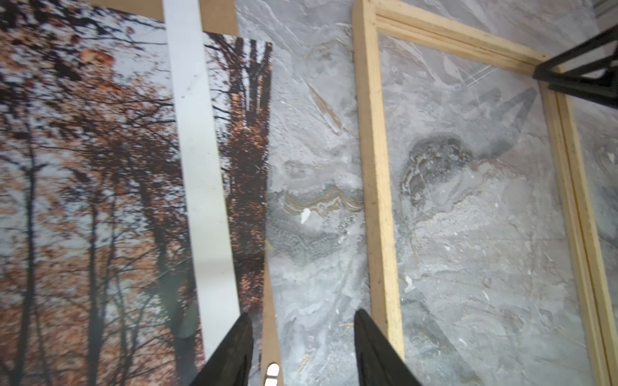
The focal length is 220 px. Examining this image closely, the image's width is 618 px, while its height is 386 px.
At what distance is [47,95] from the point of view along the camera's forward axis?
0.14 metres

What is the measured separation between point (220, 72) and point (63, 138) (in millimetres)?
108

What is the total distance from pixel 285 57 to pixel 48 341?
0.24 metres

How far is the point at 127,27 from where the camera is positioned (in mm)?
154

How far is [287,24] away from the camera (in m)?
0.20

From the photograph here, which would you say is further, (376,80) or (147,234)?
(376,80)

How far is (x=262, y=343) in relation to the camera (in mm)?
156

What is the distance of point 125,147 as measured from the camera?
145 millimetres

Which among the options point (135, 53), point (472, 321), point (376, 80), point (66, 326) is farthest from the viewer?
point (472, 321)

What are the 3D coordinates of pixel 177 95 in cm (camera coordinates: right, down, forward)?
(-9.1, -7.0, 15.7)

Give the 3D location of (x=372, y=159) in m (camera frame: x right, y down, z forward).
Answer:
(0.061, -0.032, 0.190)

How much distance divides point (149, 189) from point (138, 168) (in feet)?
0.05

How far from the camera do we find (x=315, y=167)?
0.19 m

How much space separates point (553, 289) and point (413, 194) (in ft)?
0.76

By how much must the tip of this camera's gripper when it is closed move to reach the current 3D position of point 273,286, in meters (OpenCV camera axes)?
(-0.023, 0.012, 0.072)

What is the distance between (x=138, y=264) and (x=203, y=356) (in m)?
0.07

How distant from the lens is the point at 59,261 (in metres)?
0.13

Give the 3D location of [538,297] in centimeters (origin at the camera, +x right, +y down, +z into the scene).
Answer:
(28.0, 10.9, 25.7)

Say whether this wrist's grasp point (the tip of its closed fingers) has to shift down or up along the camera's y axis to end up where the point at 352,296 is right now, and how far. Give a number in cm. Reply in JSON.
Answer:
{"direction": "down", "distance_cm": 2.7}

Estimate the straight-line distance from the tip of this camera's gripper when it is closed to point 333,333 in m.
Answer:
0.10

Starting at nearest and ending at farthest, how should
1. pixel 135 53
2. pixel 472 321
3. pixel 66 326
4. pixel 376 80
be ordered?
pixel 66 326
pixel 135 53
pixel 376 80
pixel 472 321

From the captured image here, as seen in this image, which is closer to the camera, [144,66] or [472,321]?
[144,66]

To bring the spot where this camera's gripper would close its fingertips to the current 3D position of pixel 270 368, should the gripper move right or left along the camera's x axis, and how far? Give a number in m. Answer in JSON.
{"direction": "left", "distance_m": 0.023}

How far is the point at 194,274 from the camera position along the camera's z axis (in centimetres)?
14.7

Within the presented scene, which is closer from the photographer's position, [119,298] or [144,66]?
[119,298]

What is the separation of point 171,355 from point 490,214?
32.9cm

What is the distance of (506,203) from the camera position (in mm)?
261
